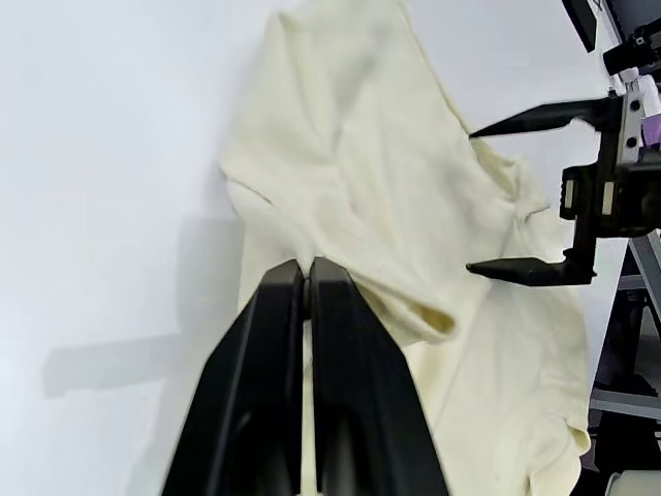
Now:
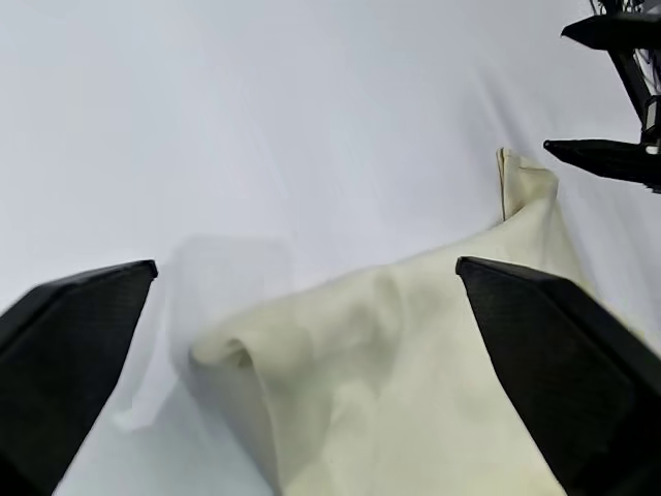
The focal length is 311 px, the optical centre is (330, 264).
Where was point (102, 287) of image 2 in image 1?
on the gripper
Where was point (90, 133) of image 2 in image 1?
out of view
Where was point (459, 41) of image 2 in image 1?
out of view
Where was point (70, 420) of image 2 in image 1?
on the gripper
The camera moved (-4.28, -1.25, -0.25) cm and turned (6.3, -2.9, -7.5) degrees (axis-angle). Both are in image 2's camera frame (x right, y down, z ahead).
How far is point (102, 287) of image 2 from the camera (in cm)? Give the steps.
Match in image 1: it moves with the camera, so can't triangulate
Depth by eye ~ 7.6 cm
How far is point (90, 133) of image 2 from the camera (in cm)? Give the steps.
Match in image 1: out of view, so can't triangulate
Depth by eye ~ 11.6 cm
